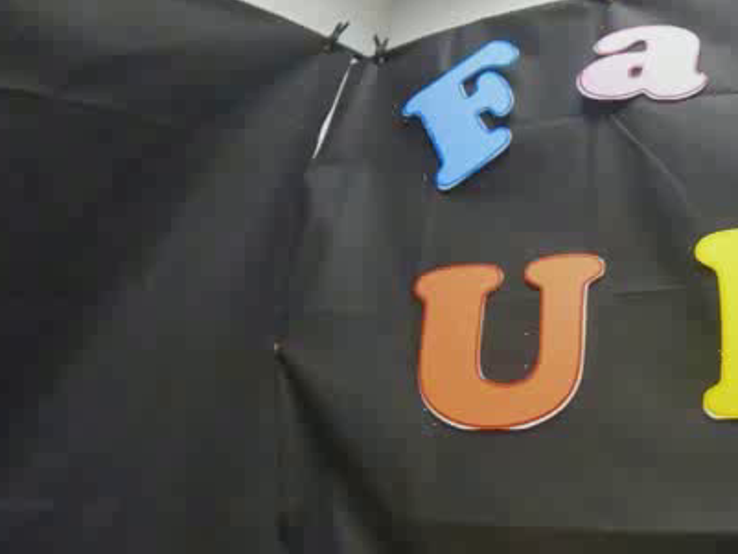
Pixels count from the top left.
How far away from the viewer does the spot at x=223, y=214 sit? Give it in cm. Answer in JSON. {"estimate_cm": 106.2}
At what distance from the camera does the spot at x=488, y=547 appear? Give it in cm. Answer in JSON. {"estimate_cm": 72.3}
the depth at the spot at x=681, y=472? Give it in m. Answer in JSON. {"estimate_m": 0.607}
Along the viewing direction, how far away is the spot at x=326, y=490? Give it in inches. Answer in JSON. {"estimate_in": 36.9}
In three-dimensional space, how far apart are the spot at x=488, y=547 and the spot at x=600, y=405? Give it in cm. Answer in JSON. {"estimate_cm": 27.8}
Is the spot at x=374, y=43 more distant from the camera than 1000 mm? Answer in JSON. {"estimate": true}
